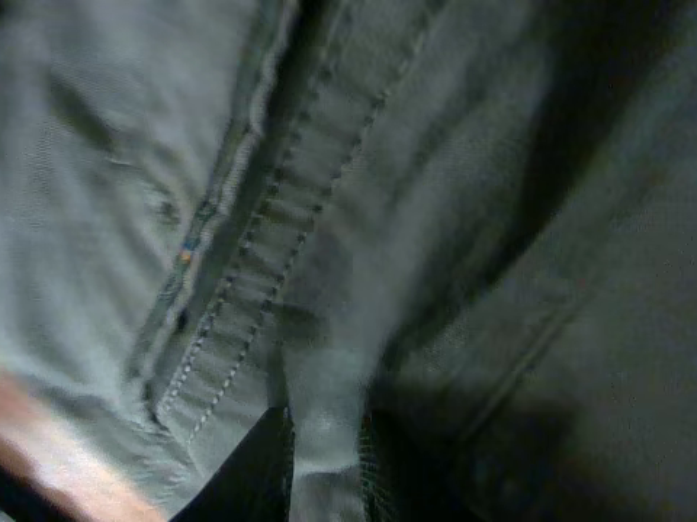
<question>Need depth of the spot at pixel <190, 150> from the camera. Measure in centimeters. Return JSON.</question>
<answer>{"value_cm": 9.3}</answer>
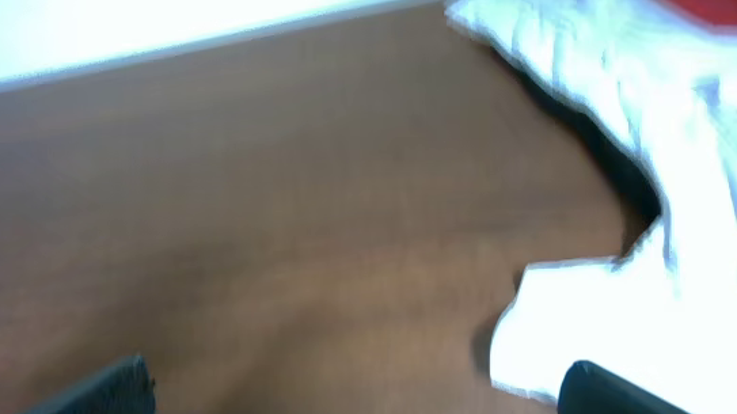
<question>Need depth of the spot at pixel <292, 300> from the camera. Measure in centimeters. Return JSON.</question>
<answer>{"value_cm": 32.1}</answer>
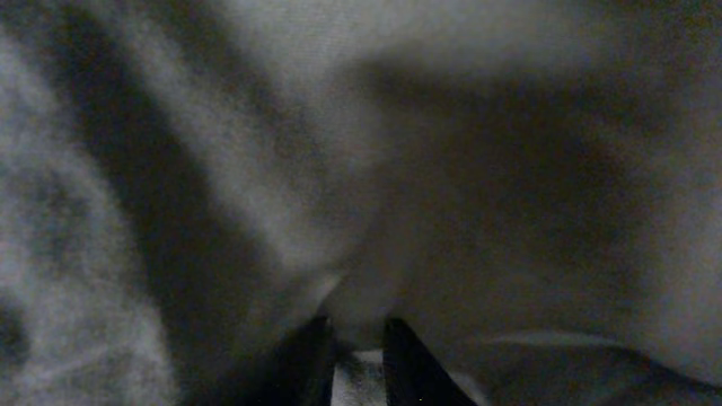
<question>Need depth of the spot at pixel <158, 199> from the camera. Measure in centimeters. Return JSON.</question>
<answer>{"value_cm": 11.1}</answer>
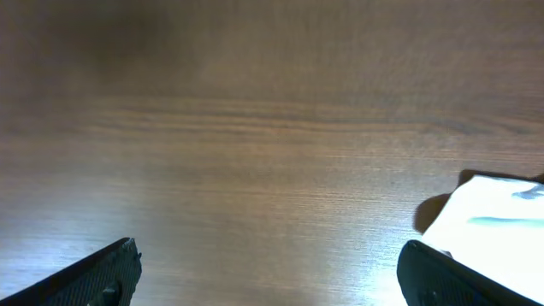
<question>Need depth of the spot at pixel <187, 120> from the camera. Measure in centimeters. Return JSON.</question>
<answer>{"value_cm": 32.1}</answer>
